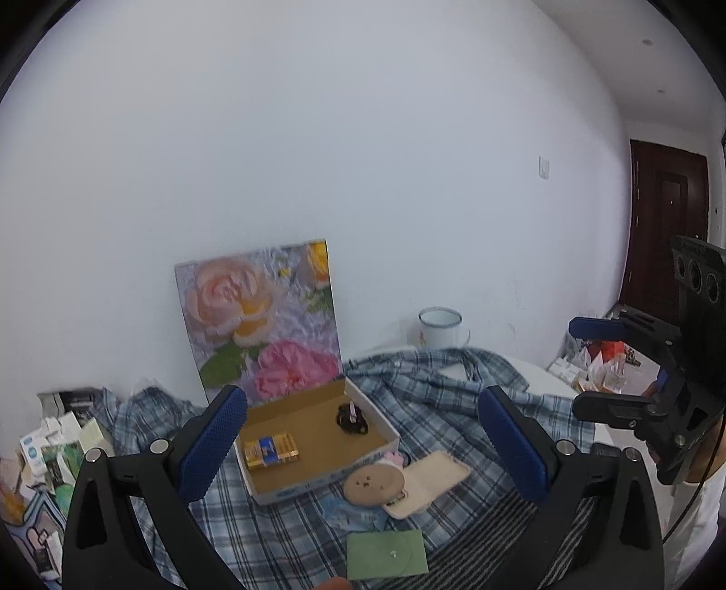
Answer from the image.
I want the one farther from the camera, the surface at 215,244 or the surface at 385,128.
It would be the surface at 385,128.
Which is the far one, the surface at 472,215 or the surface at 500,271?
The surface at 500,271 is more distant.
Can you estimate how far the surface at 500,271 is from the surface at 215,244?
33.8 inches
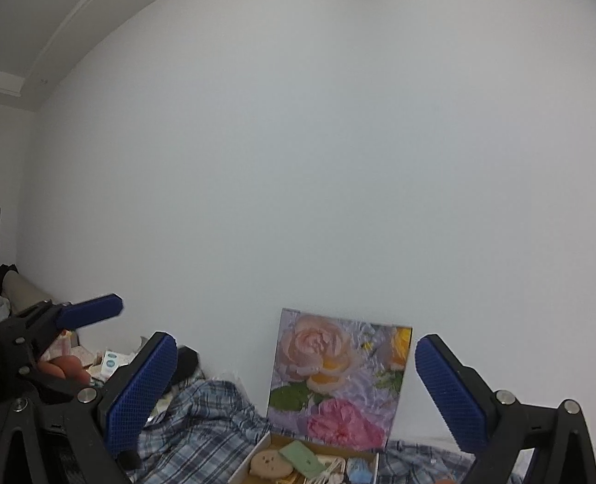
I want the one farther from the camera, the surface at 343,259 or the surface at 215,136.
It would be the surface at 215,136.
Which is the far one, the surface at 457,172 or the surface at 76,266?
The surface at 76,266 is more distant.
Can you estimate how far the surface at 76,266 is from the surface at 343,259?
48.7 inches
